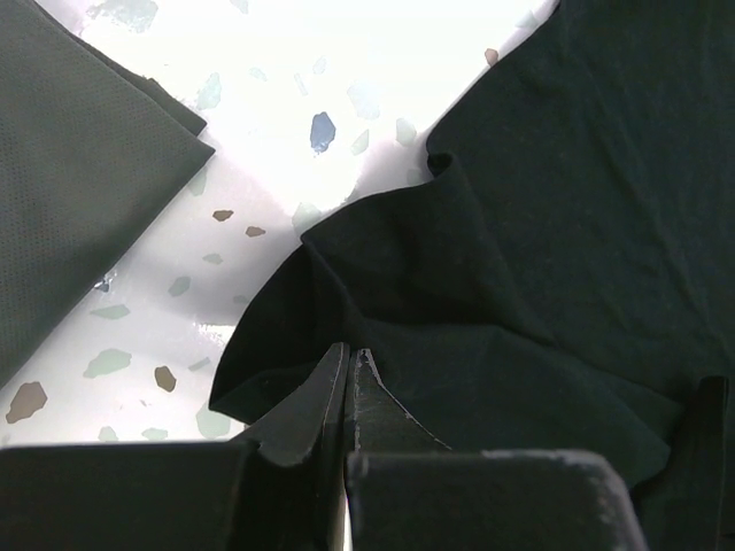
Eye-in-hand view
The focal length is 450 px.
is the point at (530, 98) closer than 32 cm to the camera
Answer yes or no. yes
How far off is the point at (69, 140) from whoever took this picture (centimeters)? I'd estimate 15.5 cm.
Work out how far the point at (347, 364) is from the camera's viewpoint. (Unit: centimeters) 12.2 cm.
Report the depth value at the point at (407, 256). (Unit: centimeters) Depth: 23.6 cm.
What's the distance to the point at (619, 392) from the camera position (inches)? About 13.0 in.
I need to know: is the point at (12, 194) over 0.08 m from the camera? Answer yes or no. yes
